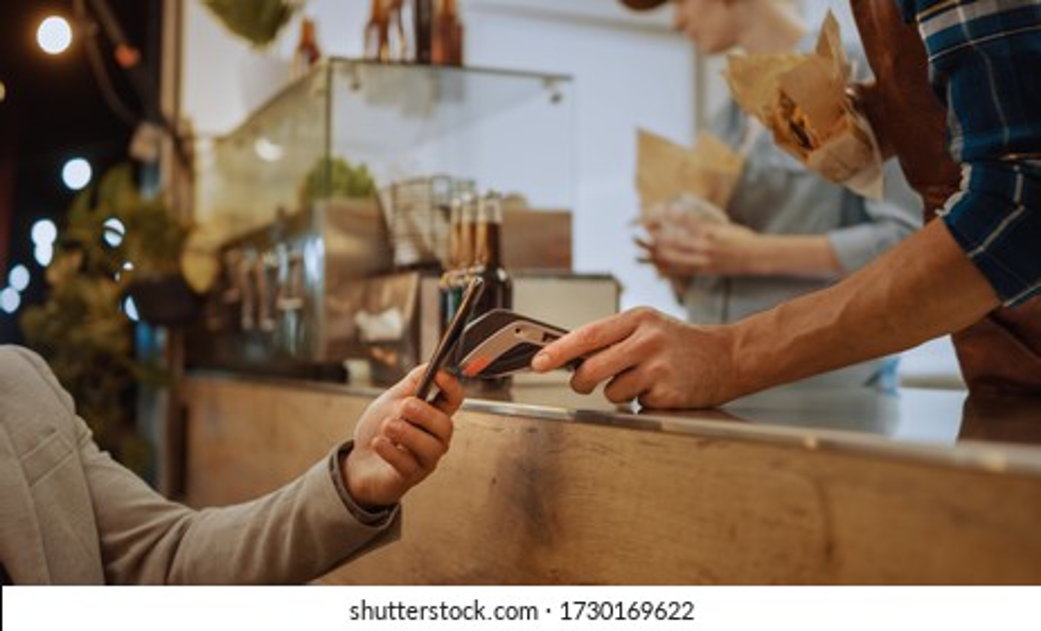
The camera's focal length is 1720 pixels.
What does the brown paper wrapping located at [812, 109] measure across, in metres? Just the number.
0.13
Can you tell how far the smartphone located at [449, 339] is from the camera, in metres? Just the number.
1.75
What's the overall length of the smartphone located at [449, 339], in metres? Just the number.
0.14
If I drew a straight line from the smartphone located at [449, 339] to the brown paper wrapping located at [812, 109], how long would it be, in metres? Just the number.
0.68
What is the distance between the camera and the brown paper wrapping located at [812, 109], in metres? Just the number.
2.18
